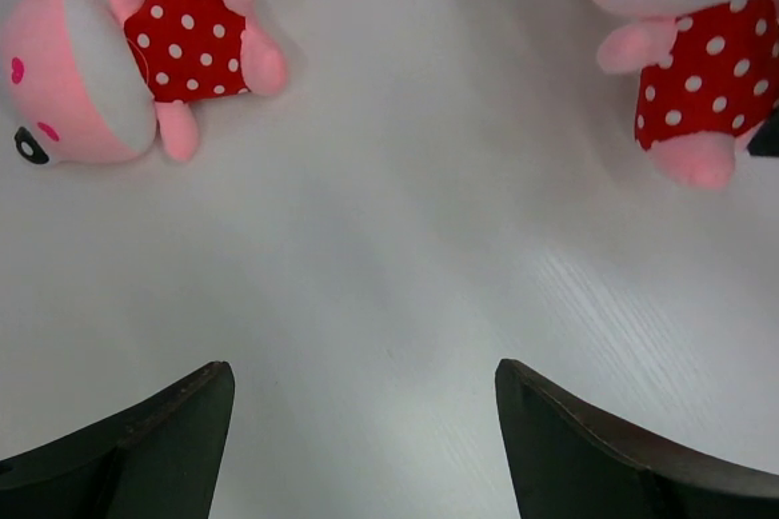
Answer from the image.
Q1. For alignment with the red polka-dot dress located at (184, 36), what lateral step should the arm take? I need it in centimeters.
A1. left: 11.6 cm

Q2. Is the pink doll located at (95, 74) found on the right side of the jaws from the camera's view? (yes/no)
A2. no

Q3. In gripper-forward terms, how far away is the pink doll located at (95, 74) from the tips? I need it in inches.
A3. roughly 9.1 in

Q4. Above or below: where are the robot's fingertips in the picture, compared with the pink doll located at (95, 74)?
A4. below

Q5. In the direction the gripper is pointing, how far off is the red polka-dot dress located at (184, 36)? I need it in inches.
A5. roughly 10.4 in

